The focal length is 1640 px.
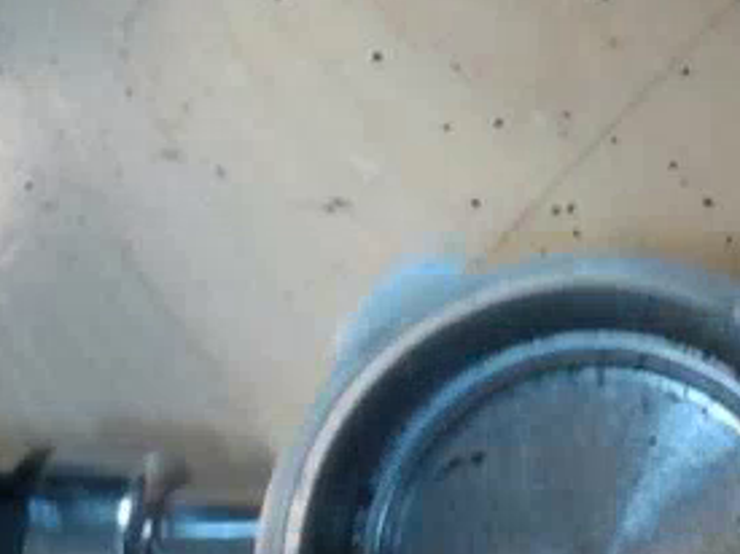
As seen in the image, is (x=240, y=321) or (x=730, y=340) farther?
(x=240, y=321)

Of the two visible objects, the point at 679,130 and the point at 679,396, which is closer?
the point at 679,396

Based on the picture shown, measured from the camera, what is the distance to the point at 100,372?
19.4cm

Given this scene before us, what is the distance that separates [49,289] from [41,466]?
29mm

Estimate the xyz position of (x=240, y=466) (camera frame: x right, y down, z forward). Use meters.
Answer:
(-0.015, 0.022, 0.188)

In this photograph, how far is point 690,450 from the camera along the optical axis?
0.15 metres

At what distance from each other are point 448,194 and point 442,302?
4.0cm

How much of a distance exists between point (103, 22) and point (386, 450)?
2.83 inches

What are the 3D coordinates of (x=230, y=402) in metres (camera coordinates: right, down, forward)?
(-0.016, 0.014, 0.190)

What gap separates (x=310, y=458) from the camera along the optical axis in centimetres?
14.5

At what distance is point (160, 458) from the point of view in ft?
0.60

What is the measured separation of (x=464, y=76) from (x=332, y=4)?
18mm

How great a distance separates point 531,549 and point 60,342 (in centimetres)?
6.6

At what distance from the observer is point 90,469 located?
0.17 m

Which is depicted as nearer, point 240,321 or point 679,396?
point 679,396

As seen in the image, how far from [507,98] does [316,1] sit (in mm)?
25

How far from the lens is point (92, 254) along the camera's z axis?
0.641 feet

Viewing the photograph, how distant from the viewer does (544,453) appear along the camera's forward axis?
0.16 meters

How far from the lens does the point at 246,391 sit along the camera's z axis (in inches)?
7.45

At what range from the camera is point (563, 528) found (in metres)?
0.16

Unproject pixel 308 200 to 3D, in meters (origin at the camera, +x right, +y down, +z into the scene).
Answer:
(-0.007, -0.009, 0.189)
